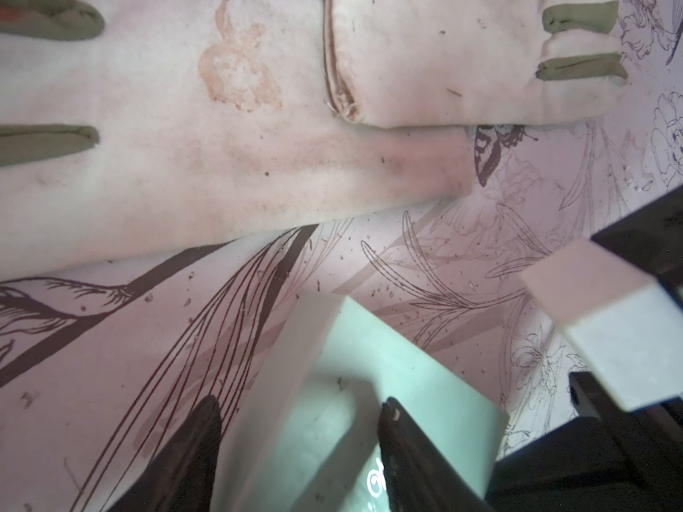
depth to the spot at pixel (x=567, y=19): 21.3 cm.
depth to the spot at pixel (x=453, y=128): 16.3 cm.
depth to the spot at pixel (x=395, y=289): 14.9 cm.
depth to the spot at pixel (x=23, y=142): 7.1 cm.
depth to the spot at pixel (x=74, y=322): 8.3 cm.
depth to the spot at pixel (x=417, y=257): 15.7 cm.
